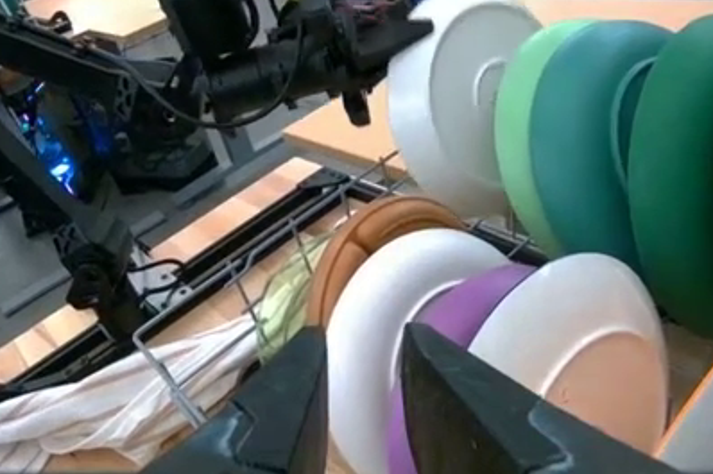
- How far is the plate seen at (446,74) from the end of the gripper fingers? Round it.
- ~44cm
